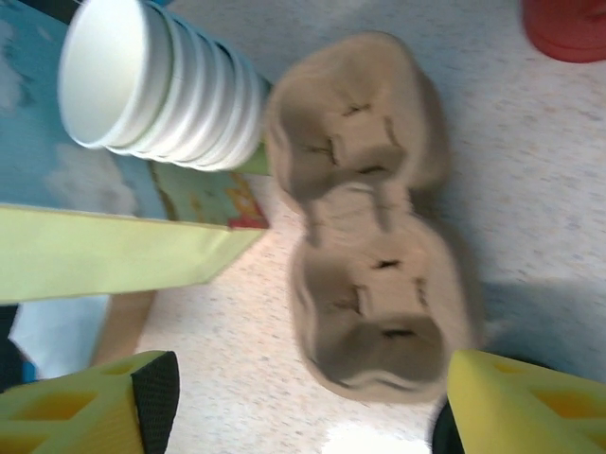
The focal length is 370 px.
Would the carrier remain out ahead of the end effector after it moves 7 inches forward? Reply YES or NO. NO
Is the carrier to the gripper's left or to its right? right
